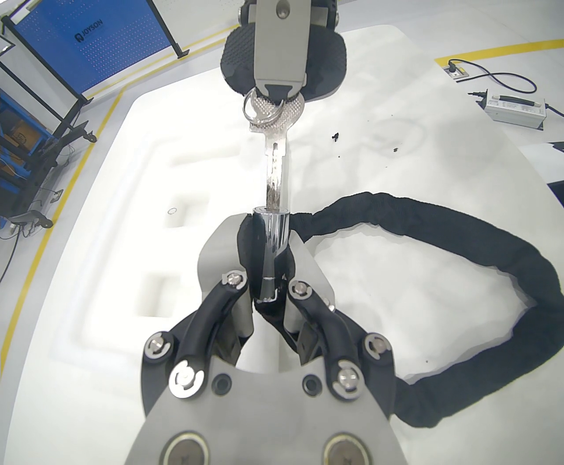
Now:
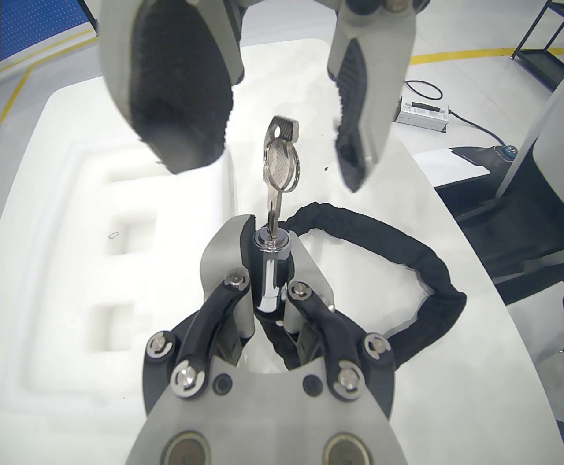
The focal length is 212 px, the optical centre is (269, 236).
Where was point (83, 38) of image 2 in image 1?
[166, 62]
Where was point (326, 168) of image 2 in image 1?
[395, 149]
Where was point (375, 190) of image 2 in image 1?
[458, 175]
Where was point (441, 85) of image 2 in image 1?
[535, 77]
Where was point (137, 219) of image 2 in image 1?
[193, 199]
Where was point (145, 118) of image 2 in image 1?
moved
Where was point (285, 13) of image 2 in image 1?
[352, 15]
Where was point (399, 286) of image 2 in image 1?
[488, 293]
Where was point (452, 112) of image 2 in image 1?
[550, 106]
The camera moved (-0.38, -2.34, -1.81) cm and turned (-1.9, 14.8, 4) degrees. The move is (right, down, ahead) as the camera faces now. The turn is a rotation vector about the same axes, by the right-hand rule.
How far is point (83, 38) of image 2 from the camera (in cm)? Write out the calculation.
In image 1: (166, 62)
Lens distortion: too large to triangulate
Depth ≈ 188.0 cm
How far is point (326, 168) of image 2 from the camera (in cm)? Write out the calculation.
In image 1: (395, 149)
Lens distortion: small
Without the rotation = (395, 149) rotated by (1.9, -14.8, -4) degrees = (325, 144)
Parallax in y = 144 − 168 = -24 px
Pixels from centre = 144 − 236 = -92 px
Depth = (focal length × move down − pixels from centre × move ahead) / parallax = (212 × (-2.34) − (-92) × (-1.81)) / (-24) = (-496.08 − 166.52) / (-24) = -662.6 / (-24) = 27.6 cm
